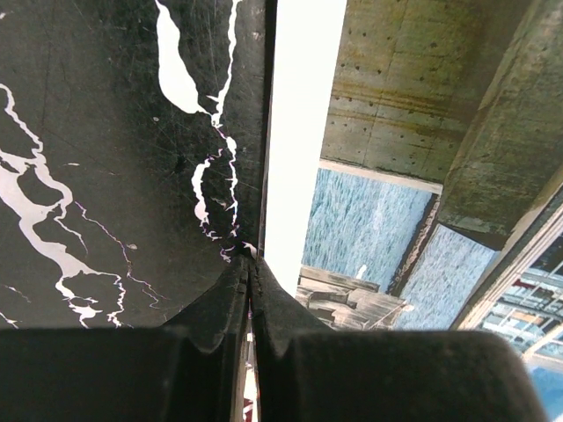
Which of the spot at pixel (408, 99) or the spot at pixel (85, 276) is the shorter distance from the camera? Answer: spot at pixel (408, 99)
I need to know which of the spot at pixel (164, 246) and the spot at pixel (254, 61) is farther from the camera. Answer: spot at pixel (164, 246)
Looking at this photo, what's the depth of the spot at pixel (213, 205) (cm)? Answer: 12.5
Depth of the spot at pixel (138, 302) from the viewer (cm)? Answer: 15.2
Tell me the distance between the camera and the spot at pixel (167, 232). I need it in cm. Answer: 12.8
